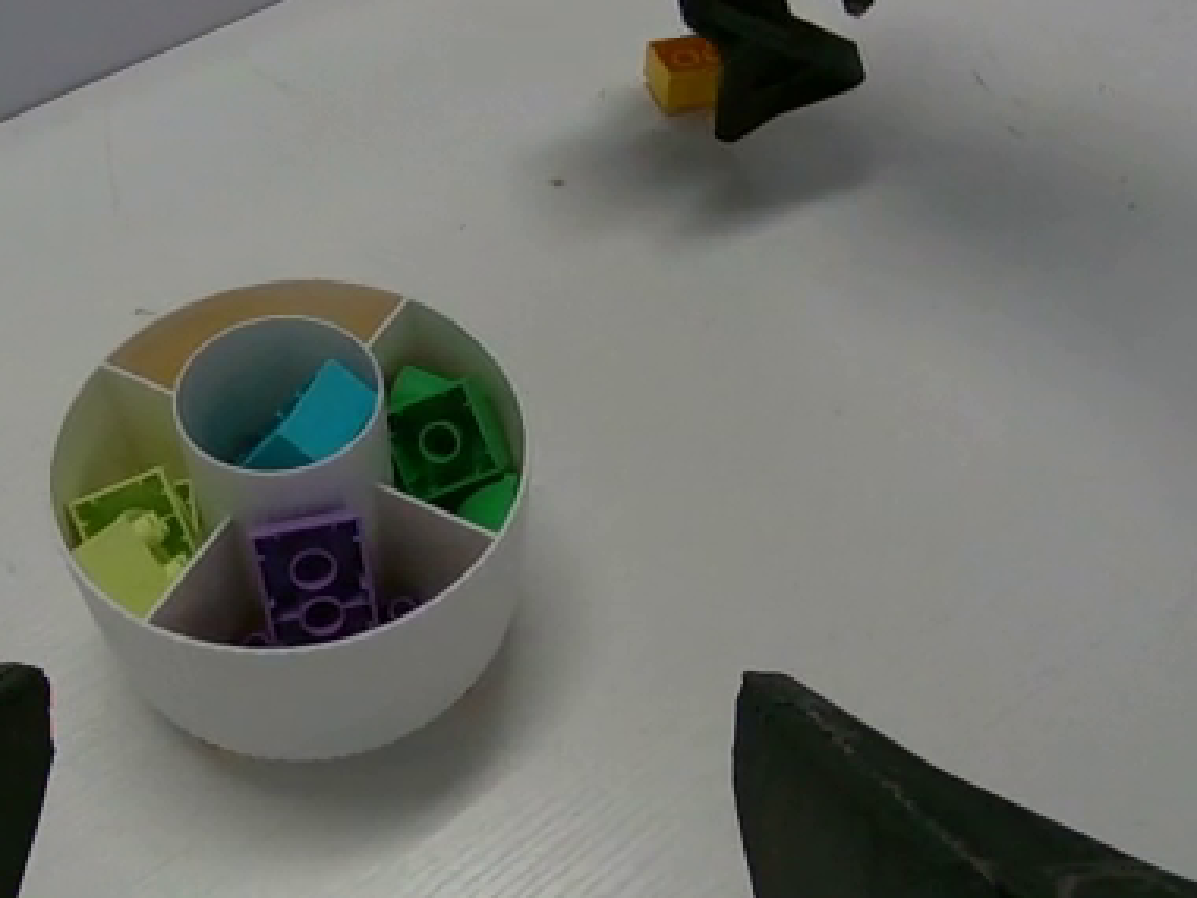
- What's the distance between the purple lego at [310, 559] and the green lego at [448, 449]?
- about 0.072 meters
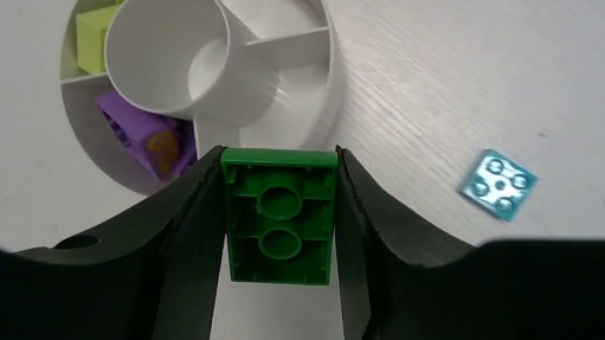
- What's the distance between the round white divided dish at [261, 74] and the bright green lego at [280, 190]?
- about 0.117 meters
